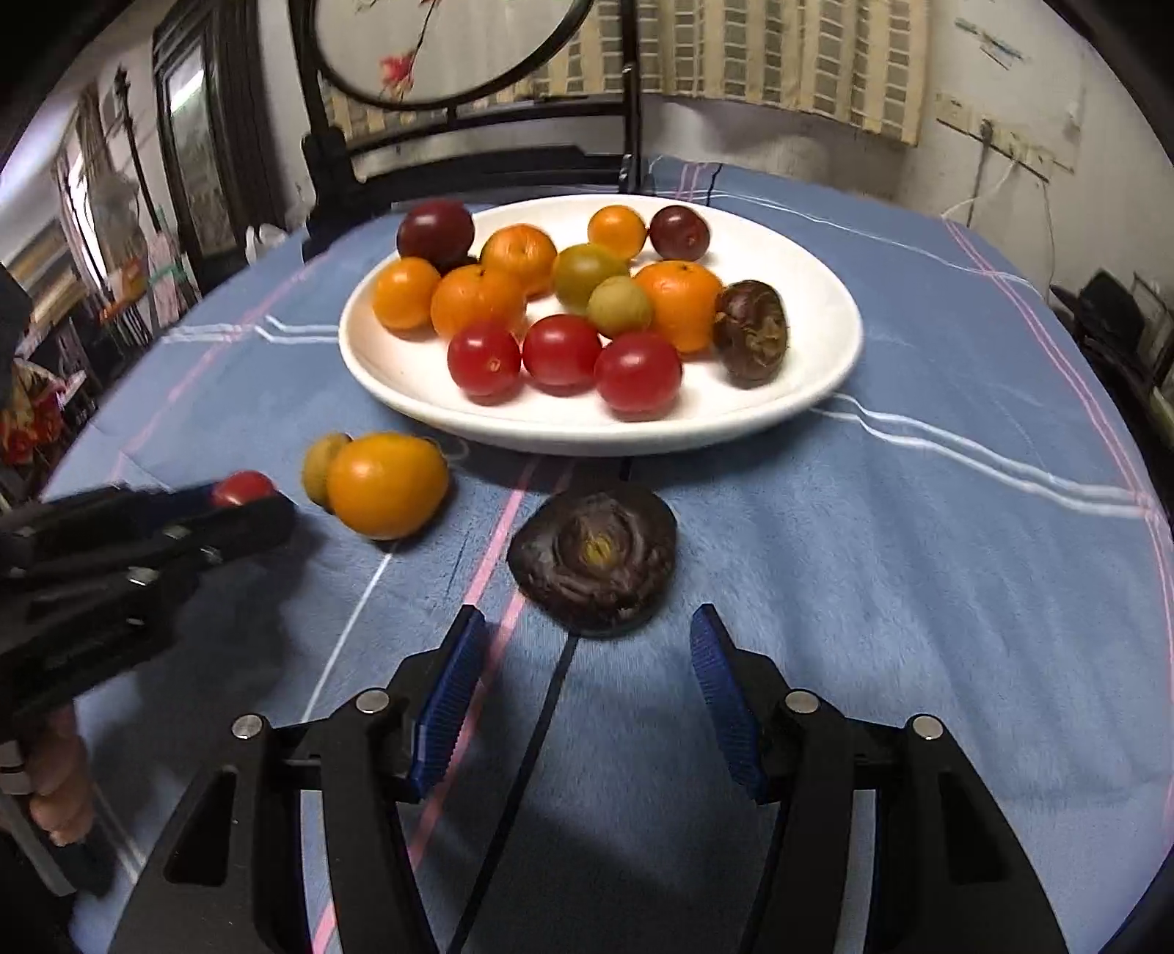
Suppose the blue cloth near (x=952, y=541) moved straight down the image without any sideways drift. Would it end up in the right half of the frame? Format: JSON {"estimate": "yes"}
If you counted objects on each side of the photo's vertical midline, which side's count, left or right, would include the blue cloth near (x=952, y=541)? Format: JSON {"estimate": "right"}
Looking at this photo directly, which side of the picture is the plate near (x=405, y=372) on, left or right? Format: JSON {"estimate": "left"}
